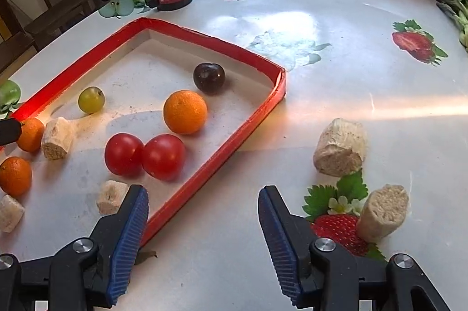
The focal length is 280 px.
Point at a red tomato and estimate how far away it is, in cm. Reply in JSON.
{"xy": [165, 154], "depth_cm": 19.0}
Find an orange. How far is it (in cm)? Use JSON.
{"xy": [185, 109], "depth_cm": 20.8}
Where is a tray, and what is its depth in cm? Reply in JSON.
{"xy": [149, 58], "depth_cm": 30.8}
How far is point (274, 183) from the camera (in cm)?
18.7
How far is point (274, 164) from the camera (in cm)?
19.6
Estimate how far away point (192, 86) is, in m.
0.263
